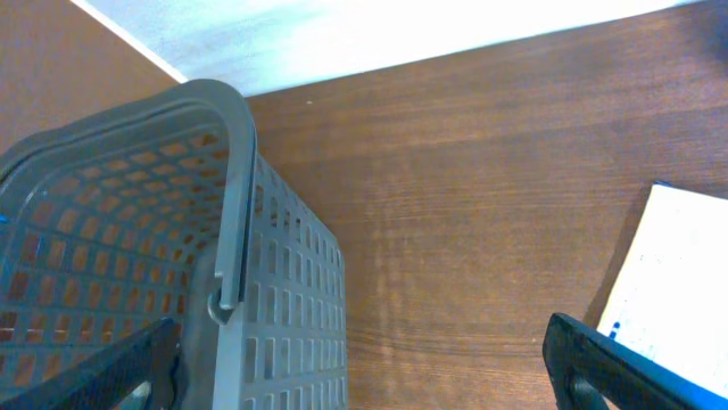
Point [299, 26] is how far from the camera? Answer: I'd estimate 54.0 cm.
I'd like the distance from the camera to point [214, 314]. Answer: It's roughly 20.5 cm from the lens.
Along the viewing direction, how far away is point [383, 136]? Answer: Its depth is about 55.2 cm.
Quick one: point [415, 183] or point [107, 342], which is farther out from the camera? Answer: I think point [415, 183].
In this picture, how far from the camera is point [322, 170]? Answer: It's about 57.1 cm away.
